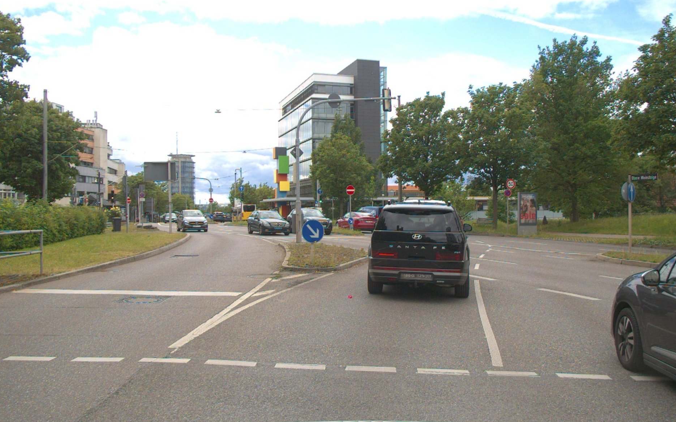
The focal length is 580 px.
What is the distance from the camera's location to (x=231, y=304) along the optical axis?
10.1m

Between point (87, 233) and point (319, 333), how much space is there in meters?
27.4

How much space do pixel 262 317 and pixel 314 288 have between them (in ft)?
11.4

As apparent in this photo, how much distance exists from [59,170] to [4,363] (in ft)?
154

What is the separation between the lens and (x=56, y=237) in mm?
24753

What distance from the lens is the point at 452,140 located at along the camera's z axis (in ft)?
129

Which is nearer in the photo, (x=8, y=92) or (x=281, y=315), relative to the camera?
(x=281, y=315)

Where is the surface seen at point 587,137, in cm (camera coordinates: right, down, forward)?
(1783, -504, 4150)

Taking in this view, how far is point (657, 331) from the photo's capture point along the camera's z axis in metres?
5.45

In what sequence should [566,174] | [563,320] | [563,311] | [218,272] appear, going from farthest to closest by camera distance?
[566,174], [218,272], [563,311], [563,320]

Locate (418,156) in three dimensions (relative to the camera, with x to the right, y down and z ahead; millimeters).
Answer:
(5984, -3853, 43240)

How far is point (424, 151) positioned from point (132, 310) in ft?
115

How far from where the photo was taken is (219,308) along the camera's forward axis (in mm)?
9612

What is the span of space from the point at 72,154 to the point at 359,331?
49.5m

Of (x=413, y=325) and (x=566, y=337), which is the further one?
(x=413, y=325)

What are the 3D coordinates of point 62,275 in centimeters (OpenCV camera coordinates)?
(-637, 142, 1357)

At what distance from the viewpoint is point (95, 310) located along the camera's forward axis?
9408mm

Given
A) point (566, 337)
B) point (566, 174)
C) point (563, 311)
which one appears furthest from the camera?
point (566, 174)

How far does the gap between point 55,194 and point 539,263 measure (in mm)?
50463

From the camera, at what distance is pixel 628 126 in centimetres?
2550

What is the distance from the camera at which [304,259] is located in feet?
57.1

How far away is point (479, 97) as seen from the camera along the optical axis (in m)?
38.9

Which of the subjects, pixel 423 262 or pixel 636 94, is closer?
pixel 423 262
